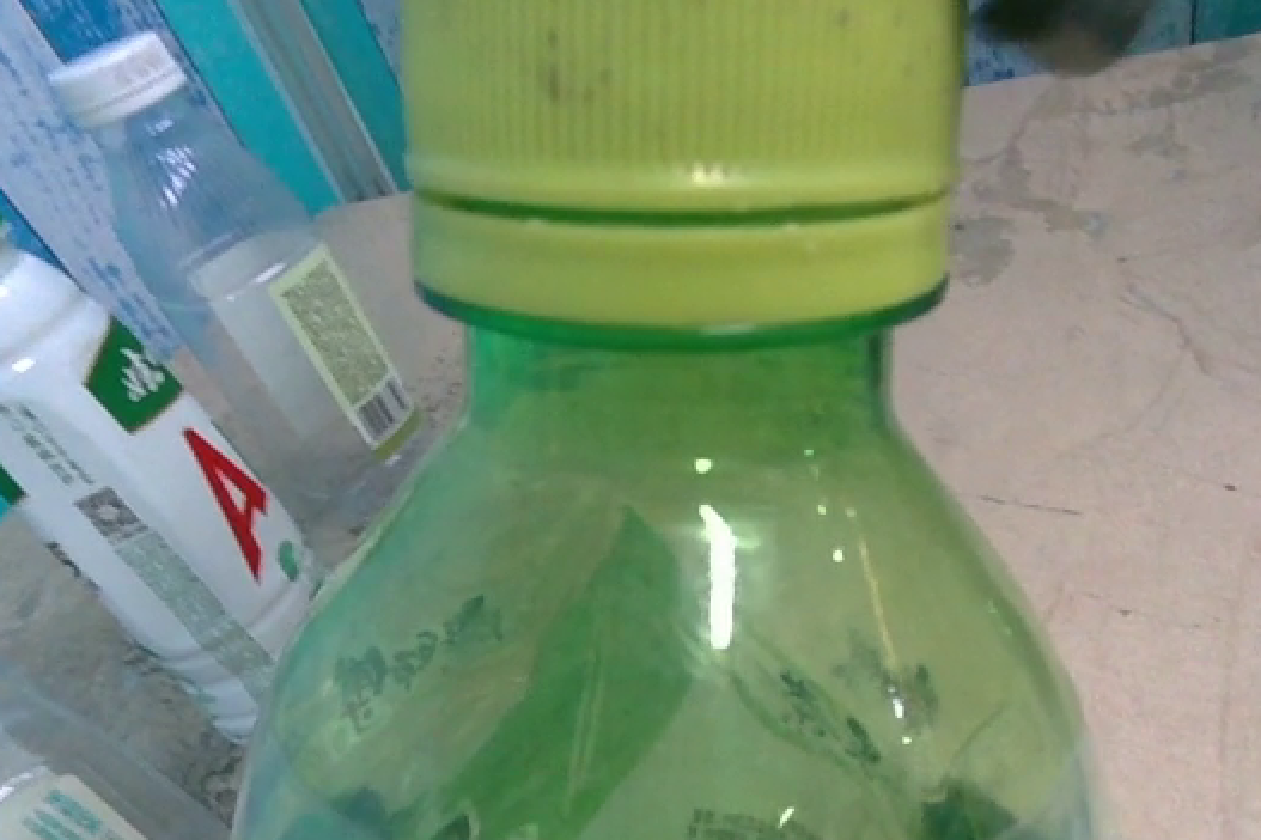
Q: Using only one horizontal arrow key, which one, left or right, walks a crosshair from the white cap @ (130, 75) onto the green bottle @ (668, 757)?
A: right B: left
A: A
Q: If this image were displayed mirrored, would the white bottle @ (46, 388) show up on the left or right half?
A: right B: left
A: A
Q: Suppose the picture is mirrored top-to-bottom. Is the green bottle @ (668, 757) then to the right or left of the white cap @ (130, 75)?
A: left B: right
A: B
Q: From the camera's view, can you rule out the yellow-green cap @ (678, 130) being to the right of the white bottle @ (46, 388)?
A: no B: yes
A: A
